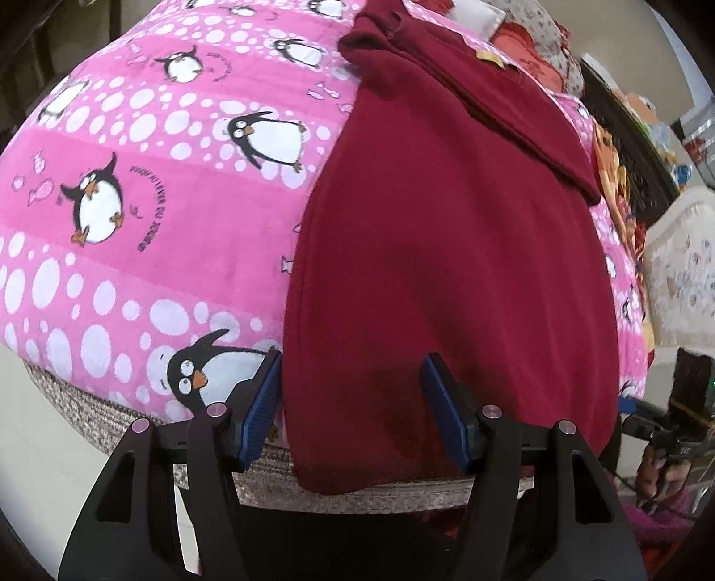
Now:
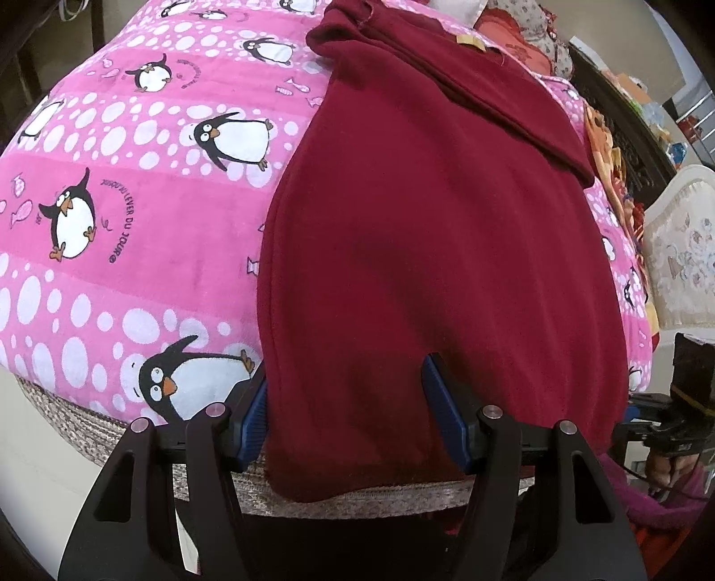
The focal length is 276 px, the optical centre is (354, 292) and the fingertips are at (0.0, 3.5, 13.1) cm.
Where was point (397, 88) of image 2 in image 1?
[423, 101]
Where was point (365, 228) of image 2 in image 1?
[394, 235]
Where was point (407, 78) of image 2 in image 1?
[433, 92]
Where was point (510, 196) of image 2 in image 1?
[523, 212]
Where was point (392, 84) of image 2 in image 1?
[418, 97]
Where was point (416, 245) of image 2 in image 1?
[440, 253]
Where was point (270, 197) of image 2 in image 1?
[304, 199]
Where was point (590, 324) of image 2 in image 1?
[589, 339]
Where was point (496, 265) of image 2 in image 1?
[508, 275]
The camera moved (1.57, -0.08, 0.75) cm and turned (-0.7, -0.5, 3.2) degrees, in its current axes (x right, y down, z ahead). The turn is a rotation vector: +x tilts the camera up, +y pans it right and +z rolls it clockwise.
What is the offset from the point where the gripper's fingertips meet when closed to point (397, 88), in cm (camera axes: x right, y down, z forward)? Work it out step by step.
Match in image 1: (423, 101)
Lens distortion: too large to triangulate
Depth ≈ 17.1 cm
Right of the camera ≈ 3.4 cm
Down from the camera ≈ -16.0 cm
From the fingertips = (right, down, depth) − fingertips = (3.4, -16.0, 17.1) − (0.0, 3.5, 13.1) = (3.4, -19.5, 4.0) cm
If I closed now, would that point be between the fingertips? no
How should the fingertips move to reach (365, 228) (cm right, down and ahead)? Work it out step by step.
Match in image 1: (394, 235)
Lens distortion: small
With the camera's turn undone = (394, 235) rotated by (0.7, 0.5, -3.2) degrees = (393, 229)
Disparity in x = 393 − 365 = 28 px
Pixels from centre = 393 − 354 = 39 px
Depth = (focal length × move right − pixels from centre × move ahead) ÷ disparity = (276 × 1.57 − 39 × 0.75) ÷ 28 = (433.32 − 29.25) ÷ 28 = 404.07 ÷ 28 = 14.4 cm
Right of the camera = (x − centre x) × depth ÷ focal length = (365 − 354) × 14.4 ÷ 276 = 0.6 cm
Down from the camera = (y − centre y) × depth ÷ focal length = (228 − 292) × 14.4 ÷ 276 = -3.3 cm
From the fingertips = (right, down, depth) − fingertips = (0.6, -3.3, 14.4) − (0.0, 3.5, 13.1) = (0.6, -6.8, 1.3) cm
If I closed now, would that point be between the fingertips? no
